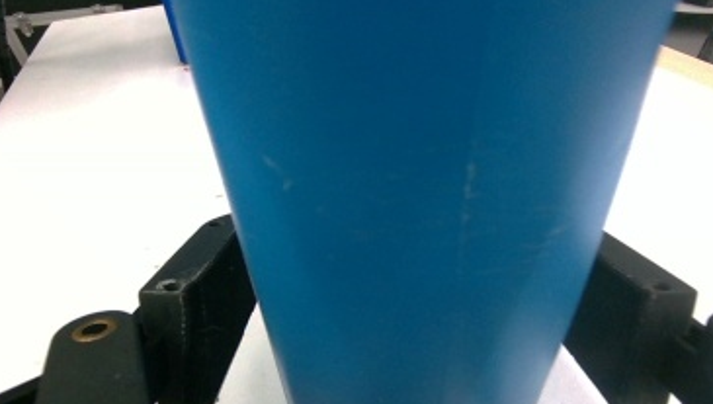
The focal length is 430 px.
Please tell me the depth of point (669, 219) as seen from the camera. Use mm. About 207 millimetres.
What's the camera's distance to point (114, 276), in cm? Point (114, 276) sits about 18.8 centimetres away.
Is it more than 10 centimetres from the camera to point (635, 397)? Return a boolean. false
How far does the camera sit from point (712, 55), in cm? About 121.2 centimetres.
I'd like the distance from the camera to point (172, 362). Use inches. Estimated at 2.6 inches.
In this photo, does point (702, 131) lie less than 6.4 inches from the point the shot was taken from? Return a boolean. false
